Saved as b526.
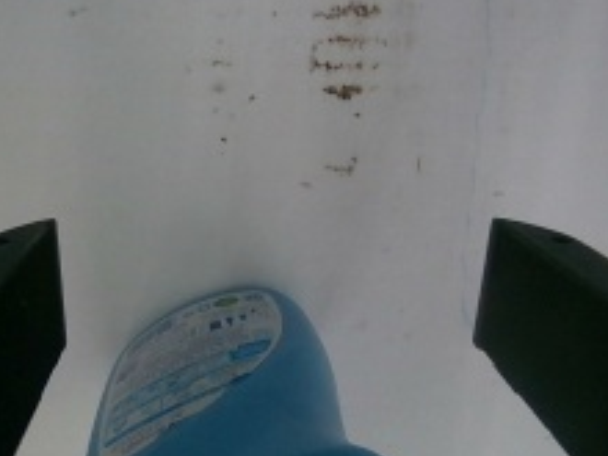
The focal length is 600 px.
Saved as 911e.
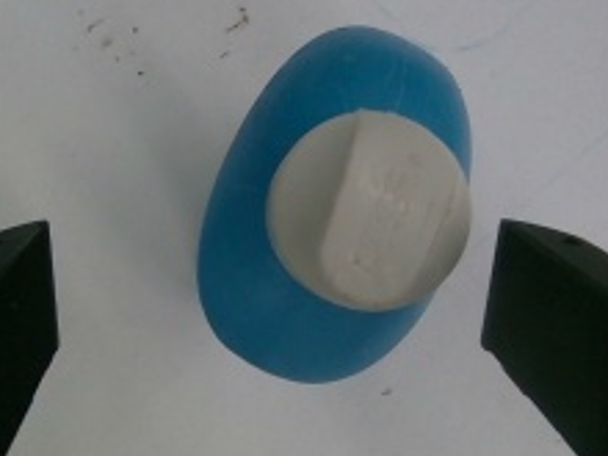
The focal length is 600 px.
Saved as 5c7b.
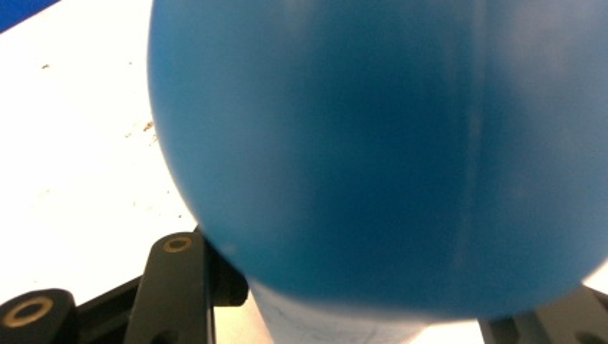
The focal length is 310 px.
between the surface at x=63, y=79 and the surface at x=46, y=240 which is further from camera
the surface at x=63, y=79
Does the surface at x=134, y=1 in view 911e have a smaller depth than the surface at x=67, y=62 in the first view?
no
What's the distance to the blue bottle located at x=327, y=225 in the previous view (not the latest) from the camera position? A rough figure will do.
10 cm
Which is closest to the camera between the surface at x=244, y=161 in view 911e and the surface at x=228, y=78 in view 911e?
the surface at x=244, y=161 in view 911e
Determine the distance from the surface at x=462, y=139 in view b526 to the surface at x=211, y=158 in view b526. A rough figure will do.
11 cm
